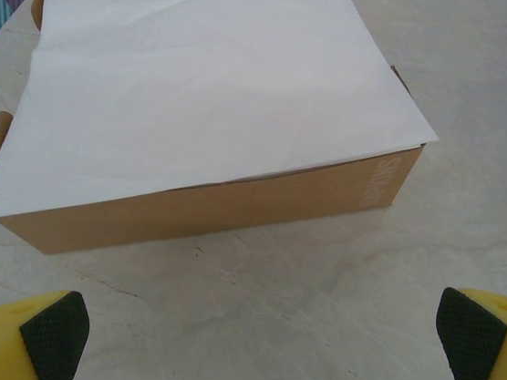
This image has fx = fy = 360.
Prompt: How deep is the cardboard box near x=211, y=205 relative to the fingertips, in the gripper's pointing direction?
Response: Something like 8.3 centimeters.

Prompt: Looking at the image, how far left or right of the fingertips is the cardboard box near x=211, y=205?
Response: Approximately 2.4 centimeters left.

